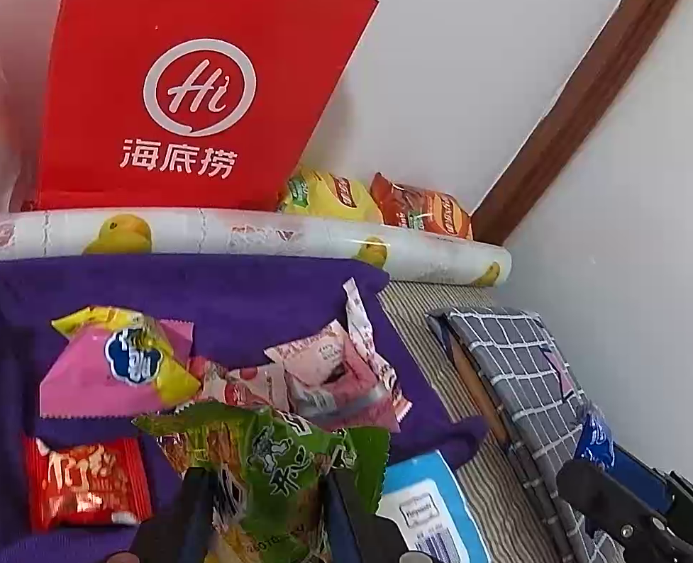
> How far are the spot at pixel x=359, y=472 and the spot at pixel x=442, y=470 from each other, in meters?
The actual distance between the spot at pixel x=359, y=472 and the spot at pixel x=442, y=470 is close to 0.152 m.
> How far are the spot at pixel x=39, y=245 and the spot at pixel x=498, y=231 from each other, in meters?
The actual distance between the spot at pixel x=39, y=245 and the spot at pixel x=498, y=231 is close to 0.725 m.
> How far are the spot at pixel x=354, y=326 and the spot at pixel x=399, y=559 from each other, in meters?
The actual distance between the spot at pixel x=354, y=326 and the spot at pixel x=399, y=559 is close to 0.250 m.
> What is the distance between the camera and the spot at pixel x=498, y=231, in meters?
The spot at pixel x=498, y=231 lies at roughly 0.778 m from the camera.
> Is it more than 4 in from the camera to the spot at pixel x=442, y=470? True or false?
True.
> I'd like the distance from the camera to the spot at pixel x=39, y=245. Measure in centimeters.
The camera sees the spot at pixel x=39, y=245 at a depth of 24.9 cm.
